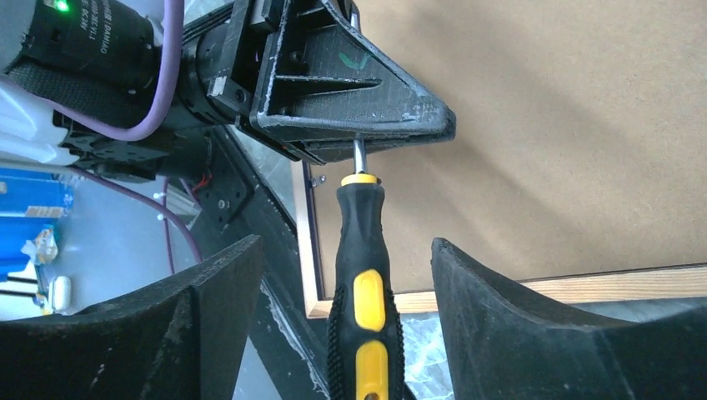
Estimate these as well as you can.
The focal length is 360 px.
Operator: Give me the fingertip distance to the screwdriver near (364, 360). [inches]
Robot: Roughly 1.8 inches.
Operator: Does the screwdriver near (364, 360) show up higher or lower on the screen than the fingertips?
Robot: Lower.
